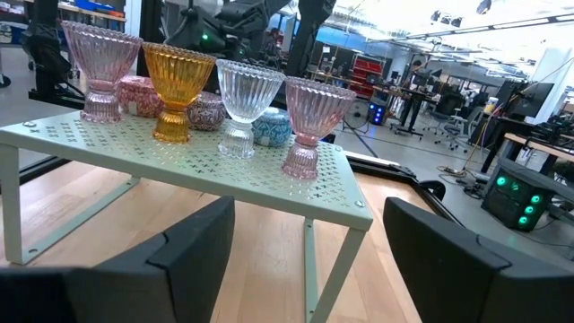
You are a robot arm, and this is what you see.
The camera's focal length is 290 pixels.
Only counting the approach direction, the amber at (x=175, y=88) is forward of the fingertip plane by 17.9 centimetres.
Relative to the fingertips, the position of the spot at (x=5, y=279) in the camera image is lower.
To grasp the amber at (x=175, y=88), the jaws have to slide left.
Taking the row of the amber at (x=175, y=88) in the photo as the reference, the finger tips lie below it.
